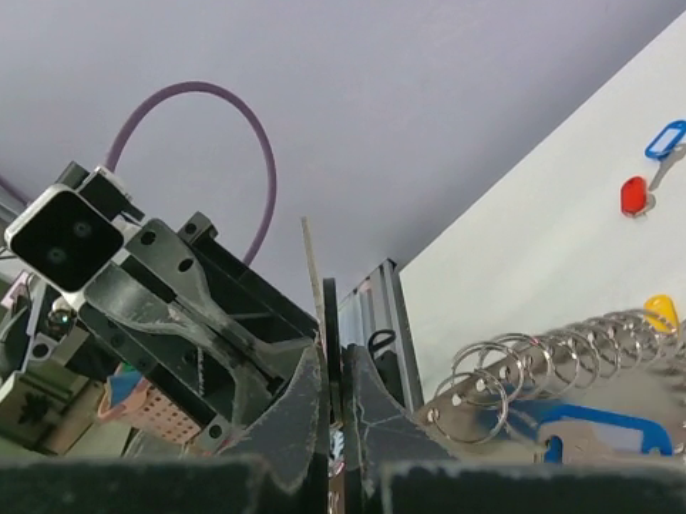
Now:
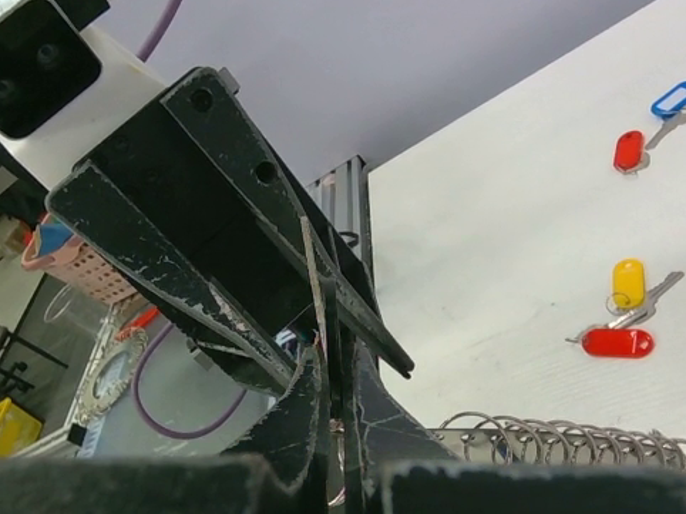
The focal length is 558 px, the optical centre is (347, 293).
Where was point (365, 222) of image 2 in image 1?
[402, 319]
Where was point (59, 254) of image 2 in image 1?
[129, 401]
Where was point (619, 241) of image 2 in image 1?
[643, 281]
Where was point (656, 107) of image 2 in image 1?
[650, 151]
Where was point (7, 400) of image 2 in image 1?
out of view
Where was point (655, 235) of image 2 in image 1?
[676, 267]
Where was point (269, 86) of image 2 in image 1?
[294, 212]
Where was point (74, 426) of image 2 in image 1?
out of view
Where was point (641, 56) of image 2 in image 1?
[626, 111]
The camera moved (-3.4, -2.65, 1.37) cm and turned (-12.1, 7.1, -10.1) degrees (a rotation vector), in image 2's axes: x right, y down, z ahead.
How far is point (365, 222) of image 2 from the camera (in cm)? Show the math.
Match in image 1: (402, 319)
Lens distortion: small
Without the rotation = (402, 319) rotated by (12.1, -7.1, 10.1) degrees = (338, 204)
Shift in x = 338 - 365 = -27 px
Pixels from centre = 338 - 347 = -9 px
Depth = (focal length * move right - pixels from centre * move ahead) / shift = (558 * (-3.4) - (-9) * 1.37) / (-27) = (-1897.2 - (-12.33)) / (-27) = -1884.87 / (-27) = 69.8 cm
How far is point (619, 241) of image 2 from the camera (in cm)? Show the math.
Match in image 1: (643, 281)
Lens distortion: small
Without the rotation = (643, 281) rotated by (12.1, -7.1, 10.1) degrees = (572, 210)
Shift in x = 572 - 619 = -47 px
Pixels from centre = 572 - 347 = 225 px
Depth = (focal length * move right - pixels from centre * move ahead) / shift = (558 * (-3.4) - 225 * 1.37) / (-47) = (-1897.2 - 308.25) / (-47) = -2205.45 / (-47) = 46.9 cm
